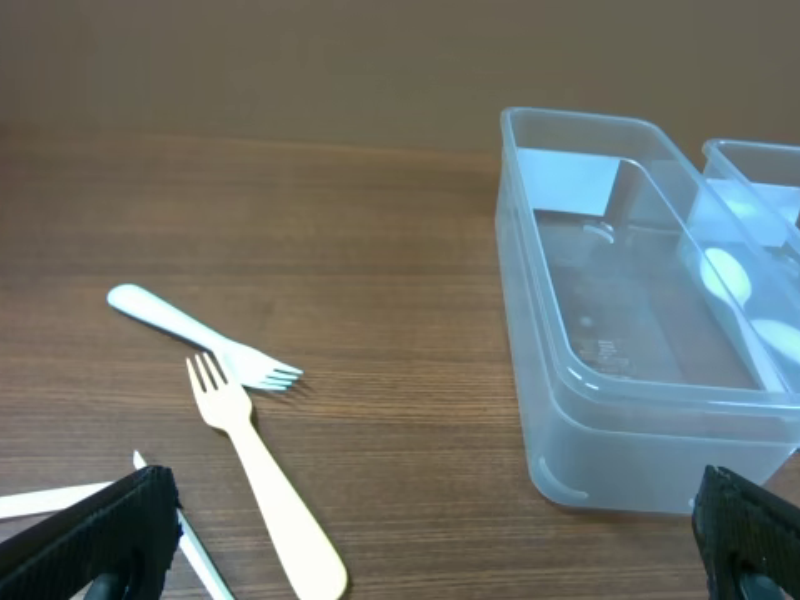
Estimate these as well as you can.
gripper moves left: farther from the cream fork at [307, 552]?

No.

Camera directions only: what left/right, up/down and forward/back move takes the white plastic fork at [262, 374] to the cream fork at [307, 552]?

Right 0.046 metres, then down 0.069 metres, then back 0.079 metres.

